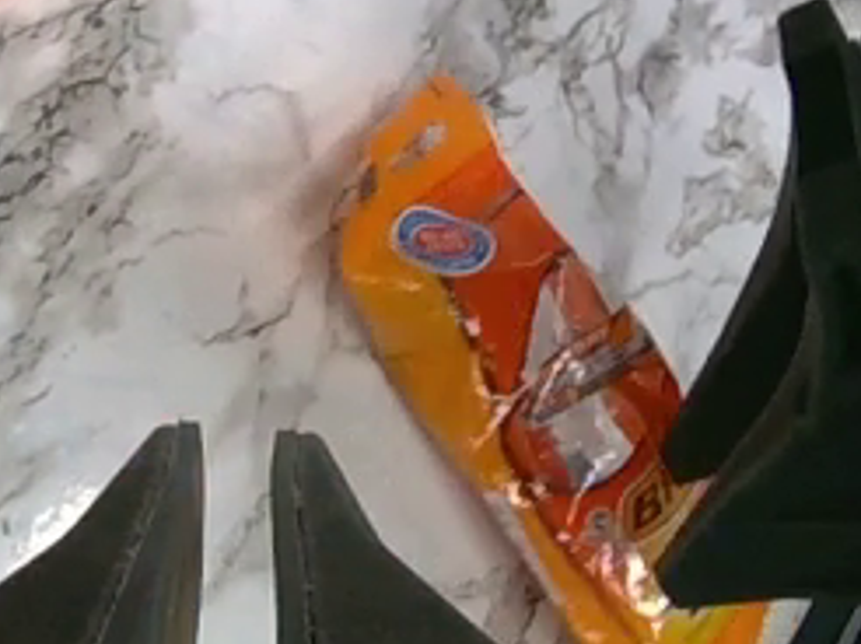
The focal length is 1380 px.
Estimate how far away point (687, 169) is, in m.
0.430
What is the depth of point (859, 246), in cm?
22.2
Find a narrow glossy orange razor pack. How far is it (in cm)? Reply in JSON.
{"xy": [540, 379], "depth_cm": 32.9}
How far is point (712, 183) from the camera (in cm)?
43.6
